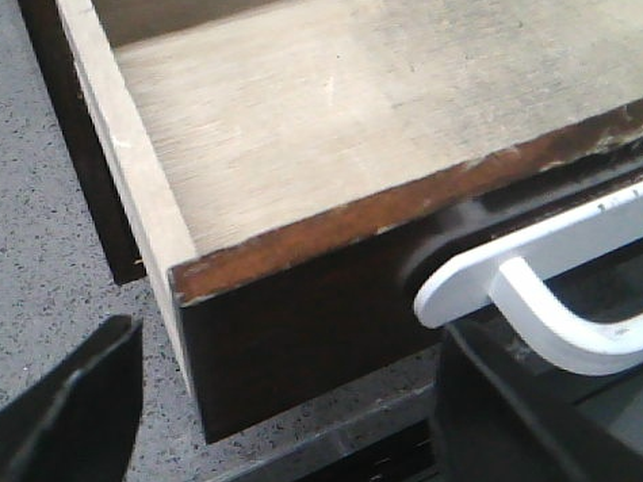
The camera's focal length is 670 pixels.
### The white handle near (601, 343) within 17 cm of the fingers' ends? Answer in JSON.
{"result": true}

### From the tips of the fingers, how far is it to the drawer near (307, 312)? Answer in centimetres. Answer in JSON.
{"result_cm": 3.1}

